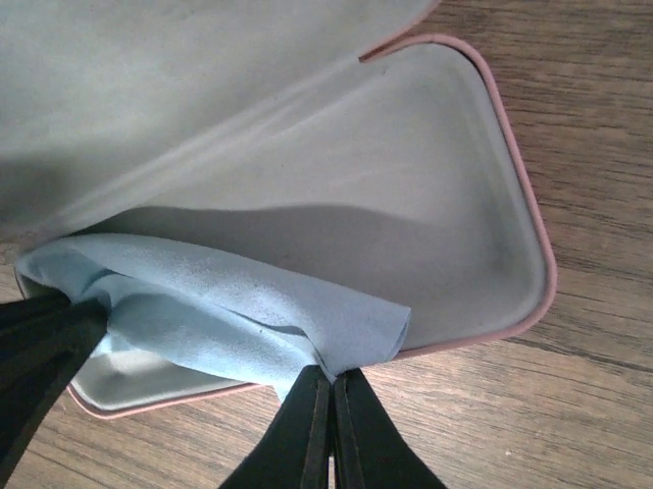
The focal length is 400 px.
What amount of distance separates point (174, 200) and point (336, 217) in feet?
0.168

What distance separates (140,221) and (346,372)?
86 mm

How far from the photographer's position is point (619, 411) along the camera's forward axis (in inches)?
4.01

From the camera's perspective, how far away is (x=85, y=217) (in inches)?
5.24

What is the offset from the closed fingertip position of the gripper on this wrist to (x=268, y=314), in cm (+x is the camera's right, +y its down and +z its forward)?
(-1.7, -1.6, 1.2)

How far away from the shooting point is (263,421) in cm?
14.1

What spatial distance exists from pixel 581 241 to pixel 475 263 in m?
0.024

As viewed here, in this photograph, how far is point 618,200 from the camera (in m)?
0.089

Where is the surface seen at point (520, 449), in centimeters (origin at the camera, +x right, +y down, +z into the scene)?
(5.6, 5.9, 11.3)

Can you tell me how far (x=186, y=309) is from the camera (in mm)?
116

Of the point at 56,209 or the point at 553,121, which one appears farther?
the point at 56,209

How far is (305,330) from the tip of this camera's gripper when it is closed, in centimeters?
1.7

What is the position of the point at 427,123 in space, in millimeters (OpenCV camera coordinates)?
(25, -30, 98)

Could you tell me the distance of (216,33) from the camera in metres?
0.094

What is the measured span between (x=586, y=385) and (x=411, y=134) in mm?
79

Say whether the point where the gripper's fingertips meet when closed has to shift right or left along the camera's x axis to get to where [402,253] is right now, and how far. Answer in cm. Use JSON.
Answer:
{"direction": "right", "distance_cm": 2.0}

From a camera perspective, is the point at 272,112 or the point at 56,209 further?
the point at 56,209

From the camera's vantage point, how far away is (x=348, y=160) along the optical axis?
10.7 cm

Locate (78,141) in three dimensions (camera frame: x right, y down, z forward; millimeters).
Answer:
(-74, -31, 118)

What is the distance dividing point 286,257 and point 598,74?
0.089 metres

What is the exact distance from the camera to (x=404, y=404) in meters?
0.121

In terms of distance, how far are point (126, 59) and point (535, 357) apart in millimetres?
131

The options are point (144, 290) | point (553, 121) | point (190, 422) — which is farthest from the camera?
point (190, 422)

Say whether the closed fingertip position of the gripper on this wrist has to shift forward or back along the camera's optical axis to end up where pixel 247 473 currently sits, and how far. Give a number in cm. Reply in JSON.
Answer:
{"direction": "back", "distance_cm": 4.3}

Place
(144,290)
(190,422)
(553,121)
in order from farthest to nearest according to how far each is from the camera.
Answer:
1. (190,422)
2. (144,290)
3. (553,121)

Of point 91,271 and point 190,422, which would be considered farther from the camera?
point 190,422

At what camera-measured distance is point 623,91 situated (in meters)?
0.084
